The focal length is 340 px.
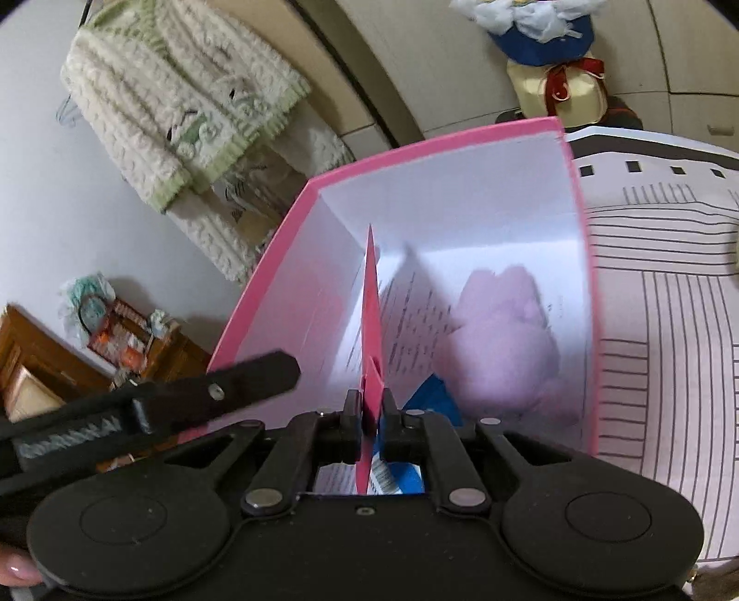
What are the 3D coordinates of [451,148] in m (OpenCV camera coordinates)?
(0.058, -0.114, 0.205)

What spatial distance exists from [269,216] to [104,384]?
97.5 centimetres

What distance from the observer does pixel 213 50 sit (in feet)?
2.121

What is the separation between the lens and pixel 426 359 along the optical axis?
25.0 centimetres

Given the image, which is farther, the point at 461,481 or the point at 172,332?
the point at 172,332

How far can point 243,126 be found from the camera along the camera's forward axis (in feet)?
2.454

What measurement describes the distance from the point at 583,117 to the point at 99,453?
0.743 metres

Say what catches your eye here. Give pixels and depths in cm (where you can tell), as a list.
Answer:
- lined cloth [665,352]
- blue packet [434,398]: 19.3 cm
- red card [371,296]
- pink box [584,287]
- printed sheet [411,319]: 27.9 cm
- pink plush toy [508,342]: 18.3 cm

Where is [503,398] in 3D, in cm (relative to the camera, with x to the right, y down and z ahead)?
(7.6, 4.3, 17.6)

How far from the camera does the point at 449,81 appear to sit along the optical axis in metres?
0.674

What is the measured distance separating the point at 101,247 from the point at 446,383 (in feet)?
4.502

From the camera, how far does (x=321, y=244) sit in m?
0.286

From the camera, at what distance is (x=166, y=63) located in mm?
566

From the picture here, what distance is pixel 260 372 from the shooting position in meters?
0.115

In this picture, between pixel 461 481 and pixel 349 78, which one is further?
pixel 349 78

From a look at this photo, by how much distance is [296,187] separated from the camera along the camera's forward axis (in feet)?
4.089

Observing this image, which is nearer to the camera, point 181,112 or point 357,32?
point 181,112

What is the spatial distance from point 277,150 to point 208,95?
33.8cm
